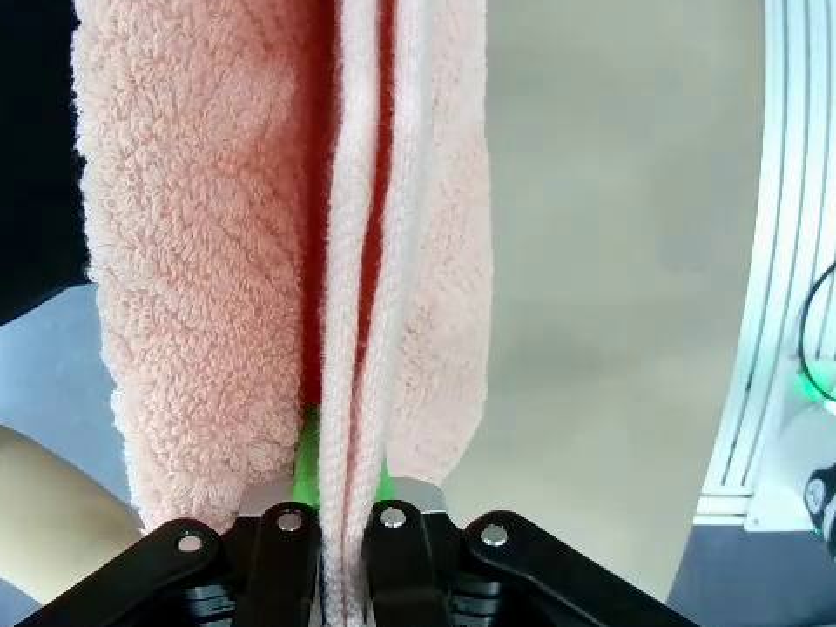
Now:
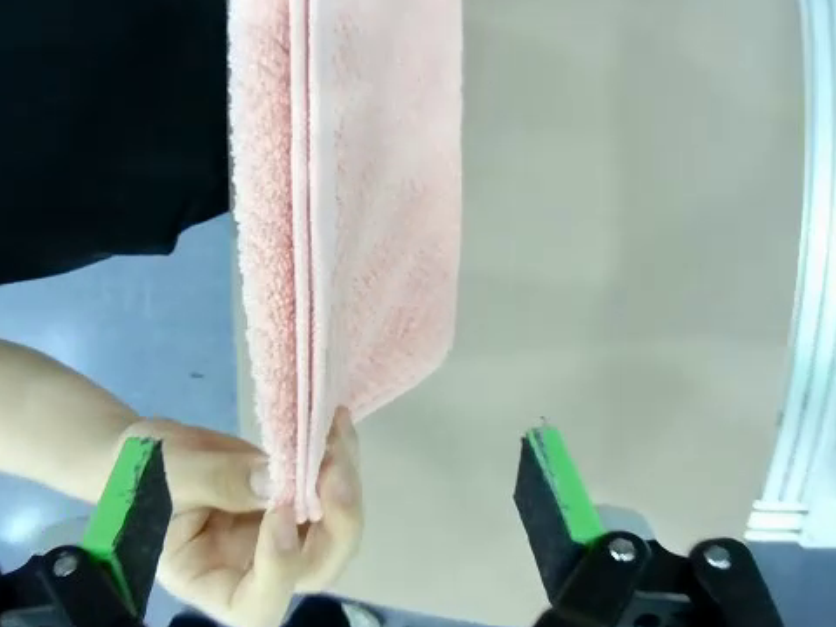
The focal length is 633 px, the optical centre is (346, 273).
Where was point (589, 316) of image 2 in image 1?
[525, 295]
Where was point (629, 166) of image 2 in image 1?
[570, 134]
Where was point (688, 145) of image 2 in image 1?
[635, 113]
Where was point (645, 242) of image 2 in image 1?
[586, 217]
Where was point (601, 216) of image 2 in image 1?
[539, 188]
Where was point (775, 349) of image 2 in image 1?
[725, 331]
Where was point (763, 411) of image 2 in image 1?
[711, 397]
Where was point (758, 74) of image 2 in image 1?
[712, 40]
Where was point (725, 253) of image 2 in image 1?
[672, 229]
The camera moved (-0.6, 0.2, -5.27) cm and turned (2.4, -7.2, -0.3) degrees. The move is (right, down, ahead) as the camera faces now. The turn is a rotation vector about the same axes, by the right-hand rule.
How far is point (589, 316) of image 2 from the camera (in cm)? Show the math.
In image 1: (525, 295)
Lens distortion: too large to triangulate
Estimated depth ≈ 57.5 cm
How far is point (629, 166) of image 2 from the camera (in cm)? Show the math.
In image 1: (570, 134)
Lens distortion: too large to triangulate
Estimated depth ≈ 53.8 cm
